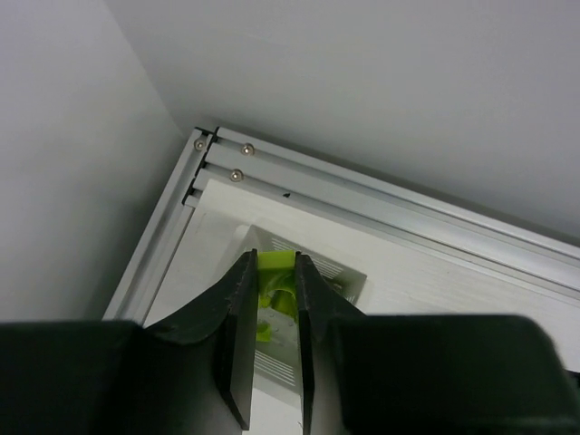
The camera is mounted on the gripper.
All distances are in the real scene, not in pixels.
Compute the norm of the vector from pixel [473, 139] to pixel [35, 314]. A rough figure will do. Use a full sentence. Measured point to point, pixel [473, 139] and pixel [35, 314] are 404 mm apart.
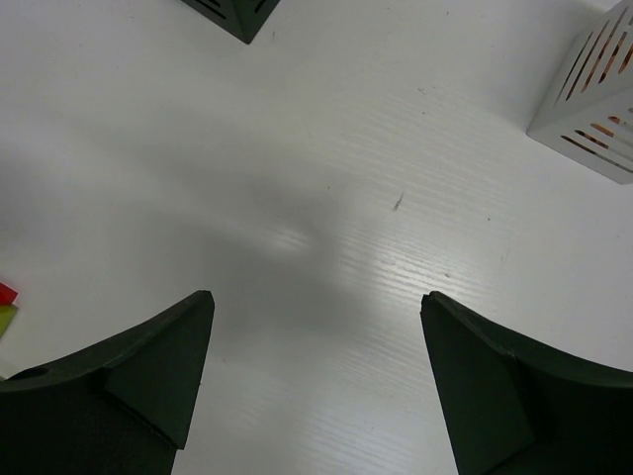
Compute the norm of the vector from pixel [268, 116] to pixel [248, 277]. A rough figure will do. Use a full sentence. Measured point to point, pixel [268, 116] and pixel [248, 277] are 105 mm apart.
